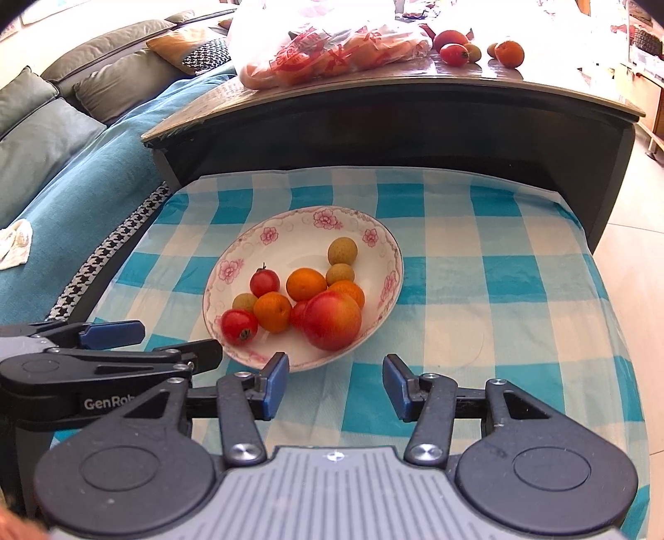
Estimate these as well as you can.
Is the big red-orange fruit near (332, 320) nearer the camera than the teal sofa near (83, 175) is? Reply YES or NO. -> YES
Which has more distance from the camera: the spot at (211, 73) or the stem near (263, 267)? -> the spot at (211, 73)
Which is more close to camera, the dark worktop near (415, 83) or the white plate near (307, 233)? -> the dark worktop
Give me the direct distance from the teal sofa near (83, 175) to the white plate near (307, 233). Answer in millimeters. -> about 364mm
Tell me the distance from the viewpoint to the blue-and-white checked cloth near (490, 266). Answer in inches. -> about 10.3in
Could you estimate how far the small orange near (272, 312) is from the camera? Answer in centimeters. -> about 24.3cm
